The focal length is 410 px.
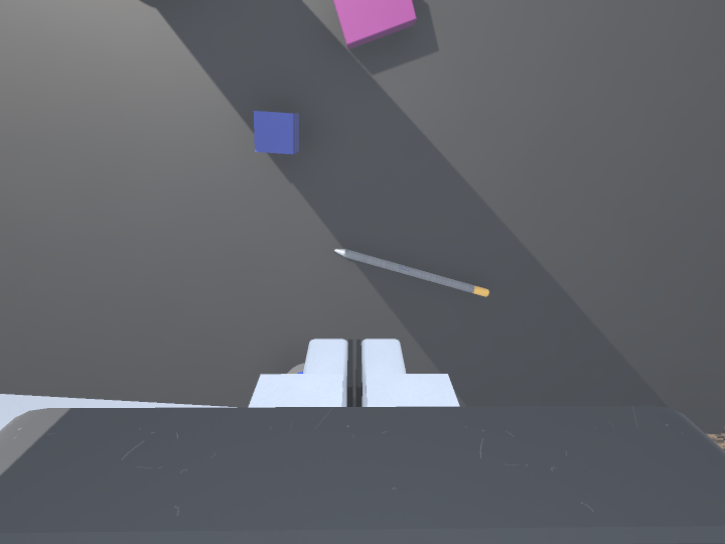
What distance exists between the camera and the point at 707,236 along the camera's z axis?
0.353 m

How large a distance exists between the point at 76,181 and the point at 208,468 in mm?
362

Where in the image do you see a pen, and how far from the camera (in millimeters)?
[412, 272], 359 millimeters

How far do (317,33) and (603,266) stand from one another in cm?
30.7

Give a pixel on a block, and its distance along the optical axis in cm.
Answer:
(373, 18), 27.7 cm

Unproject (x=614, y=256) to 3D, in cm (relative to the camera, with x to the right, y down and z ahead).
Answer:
(22.3, -1.4, 36.0)

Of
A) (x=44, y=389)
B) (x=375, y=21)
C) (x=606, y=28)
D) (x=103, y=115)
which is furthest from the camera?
(x=44, y=389)

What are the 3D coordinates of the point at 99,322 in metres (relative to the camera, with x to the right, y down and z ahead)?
(-0.249, 0.048, 0.386)

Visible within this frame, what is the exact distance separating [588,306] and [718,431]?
0.720ft

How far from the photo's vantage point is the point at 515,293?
1.225 ft

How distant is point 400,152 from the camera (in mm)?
330

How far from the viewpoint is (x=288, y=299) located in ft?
1.236

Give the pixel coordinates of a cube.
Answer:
(276,132)

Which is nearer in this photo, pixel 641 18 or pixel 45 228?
pixel 641 18

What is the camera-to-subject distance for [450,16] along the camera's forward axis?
296 millimetres

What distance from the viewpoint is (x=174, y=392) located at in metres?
0.414

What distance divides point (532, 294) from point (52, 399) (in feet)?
3.404

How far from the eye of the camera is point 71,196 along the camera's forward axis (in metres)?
0.344

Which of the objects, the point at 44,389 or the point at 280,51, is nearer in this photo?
the point at 280,51

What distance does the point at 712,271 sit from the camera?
1.197ft
